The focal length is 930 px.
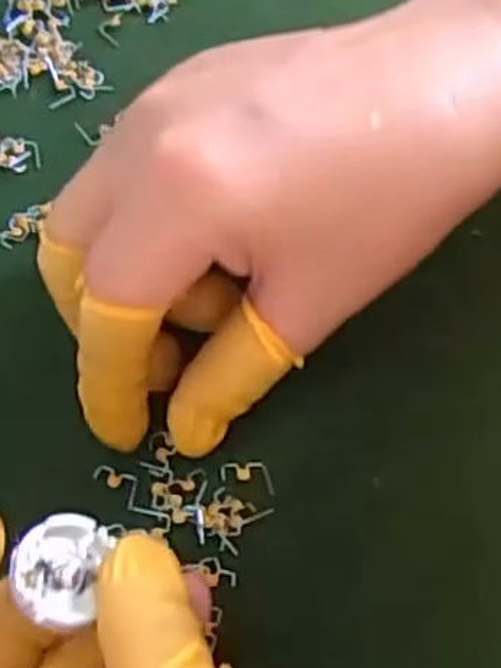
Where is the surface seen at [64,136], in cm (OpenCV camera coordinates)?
(-6.0, -6.3, 30.0)

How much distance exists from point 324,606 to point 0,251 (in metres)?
0.141

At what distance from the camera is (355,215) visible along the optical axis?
0.681 feet

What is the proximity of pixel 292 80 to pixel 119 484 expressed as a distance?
0.367 feet

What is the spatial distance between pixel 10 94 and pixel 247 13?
85 millimetres

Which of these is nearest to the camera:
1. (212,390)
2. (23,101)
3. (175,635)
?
(175,635)

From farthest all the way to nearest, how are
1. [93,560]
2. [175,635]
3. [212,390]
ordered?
1. [212,390]
2. [93,560]
3. [175,635]

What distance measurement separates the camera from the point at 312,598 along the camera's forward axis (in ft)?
0.772

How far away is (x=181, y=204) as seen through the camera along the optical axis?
196 mm

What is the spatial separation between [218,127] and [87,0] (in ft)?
0.501

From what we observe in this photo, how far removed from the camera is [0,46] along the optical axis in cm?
31.7

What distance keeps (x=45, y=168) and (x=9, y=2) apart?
0.074 metres

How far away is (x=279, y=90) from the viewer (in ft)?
0.672

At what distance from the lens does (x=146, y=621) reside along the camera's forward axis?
0.171 meters

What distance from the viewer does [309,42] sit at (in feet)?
0.722

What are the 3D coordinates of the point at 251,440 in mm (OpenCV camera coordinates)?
(0, 29, 249)

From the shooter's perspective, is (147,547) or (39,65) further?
(39,65)

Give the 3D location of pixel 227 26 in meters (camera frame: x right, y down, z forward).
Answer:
(-0.008, -0.103, 0.323)

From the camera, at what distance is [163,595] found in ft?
0.582

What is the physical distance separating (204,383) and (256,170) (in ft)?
0.196

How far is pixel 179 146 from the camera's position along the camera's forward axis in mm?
196

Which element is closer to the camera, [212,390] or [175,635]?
[175,635]

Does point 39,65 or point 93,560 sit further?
point 39,65
